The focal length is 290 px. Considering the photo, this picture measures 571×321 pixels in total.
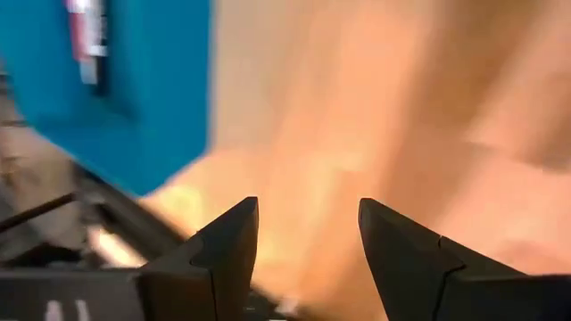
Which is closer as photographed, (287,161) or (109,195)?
(287,161)

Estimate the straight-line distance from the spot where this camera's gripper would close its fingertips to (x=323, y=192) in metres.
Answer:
0.099

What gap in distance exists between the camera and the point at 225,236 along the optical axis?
0.236ft

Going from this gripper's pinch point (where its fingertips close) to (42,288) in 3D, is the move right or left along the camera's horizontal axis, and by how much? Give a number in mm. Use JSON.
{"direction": "left", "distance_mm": 40}

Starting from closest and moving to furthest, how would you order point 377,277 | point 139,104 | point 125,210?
point 377,277, point 139,104, point 125,210

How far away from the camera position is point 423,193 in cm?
17.0

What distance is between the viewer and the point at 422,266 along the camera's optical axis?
0.222 ft

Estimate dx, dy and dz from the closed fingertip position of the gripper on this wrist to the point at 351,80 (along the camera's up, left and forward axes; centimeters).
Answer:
(6.7, -2.7, 5.8)

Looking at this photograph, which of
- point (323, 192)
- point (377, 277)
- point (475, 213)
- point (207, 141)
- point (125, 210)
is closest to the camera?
point (377, 277)

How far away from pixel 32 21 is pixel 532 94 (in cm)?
36.5

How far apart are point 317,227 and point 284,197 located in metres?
0.035

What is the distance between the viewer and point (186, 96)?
222 millimetres

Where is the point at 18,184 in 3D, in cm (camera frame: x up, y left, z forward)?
(-20.7, 265.0, 281.3)

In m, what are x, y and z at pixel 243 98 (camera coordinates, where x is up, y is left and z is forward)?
(0.048, 0.033, 0.214)

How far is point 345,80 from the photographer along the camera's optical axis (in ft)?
0.555

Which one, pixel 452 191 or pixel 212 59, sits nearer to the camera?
pixel 452 191

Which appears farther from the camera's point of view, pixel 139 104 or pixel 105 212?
pixel 105 212

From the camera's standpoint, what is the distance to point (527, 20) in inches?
4.71

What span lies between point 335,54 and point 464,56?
66mm

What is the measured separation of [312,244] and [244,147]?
0.312ft

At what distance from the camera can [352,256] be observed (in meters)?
0.216

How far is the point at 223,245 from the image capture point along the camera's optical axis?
0.222 feet

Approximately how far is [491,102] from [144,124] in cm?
28.4

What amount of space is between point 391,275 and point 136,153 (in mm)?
240

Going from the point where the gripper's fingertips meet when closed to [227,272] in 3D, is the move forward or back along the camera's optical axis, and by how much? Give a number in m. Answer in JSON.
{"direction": "back", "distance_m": 0.044}

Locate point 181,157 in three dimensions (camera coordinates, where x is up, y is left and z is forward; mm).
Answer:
(5, 87, 237)

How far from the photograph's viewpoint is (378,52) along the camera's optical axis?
0.154 m
